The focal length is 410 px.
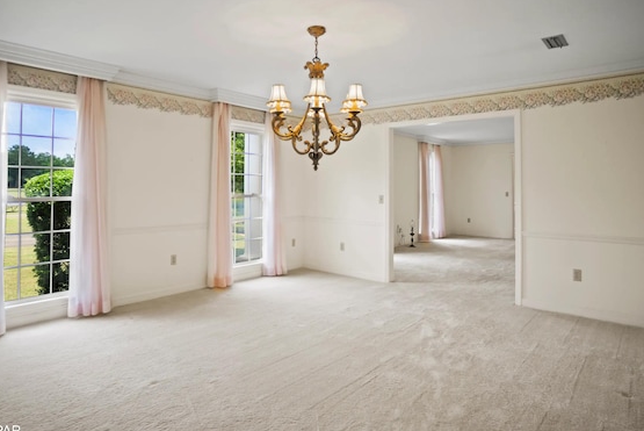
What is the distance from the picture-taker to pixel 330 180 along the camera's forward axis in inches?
272

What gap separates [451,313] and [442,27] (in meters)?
3.02

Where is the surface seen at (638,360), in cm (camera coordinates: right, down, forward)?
(261, 119, 354)

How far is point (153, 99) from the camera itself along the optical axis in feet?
16.7

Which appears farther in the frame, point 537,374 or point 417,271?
point 417,271

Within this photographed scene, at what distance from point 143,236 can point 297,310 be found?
7.00 ft

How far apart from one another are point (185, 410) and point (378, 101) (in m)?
4.83

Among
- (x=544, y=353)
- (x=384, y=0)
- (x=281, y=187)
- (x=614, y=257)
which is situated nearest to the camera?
(x=384, y=0)

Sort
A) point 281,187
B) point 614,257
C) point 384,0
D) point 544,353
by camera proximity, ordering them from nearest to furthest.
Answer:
point 384,0 → point 544,353 → point 614,257 → point 281,187

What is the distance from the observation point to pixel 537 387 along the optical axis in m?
3.04

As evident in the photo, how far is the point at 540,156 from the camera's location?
4942mm

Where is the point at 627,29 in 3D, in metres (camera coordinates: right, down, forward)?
(2.47, -1.51, 3.41)

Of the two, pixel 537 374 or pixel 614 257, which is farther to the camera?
pixel 614 257

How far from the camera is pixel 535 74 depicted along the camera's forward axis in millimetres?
4747

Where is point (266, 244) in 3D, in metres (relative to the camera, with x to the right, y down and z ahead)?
(-0.88, 0.45, 6.54)

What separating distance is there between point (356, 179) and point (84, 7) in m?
4.42

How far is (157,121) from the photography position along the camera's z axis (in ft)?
16.9

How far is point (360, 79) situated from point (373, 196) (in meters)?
2.04

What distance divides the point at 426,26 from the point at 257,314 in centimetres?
332

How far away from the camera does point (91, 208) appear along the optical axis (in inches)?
174

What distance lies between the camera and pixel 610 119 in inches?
177

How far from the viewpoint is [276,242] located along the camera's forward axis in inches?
258
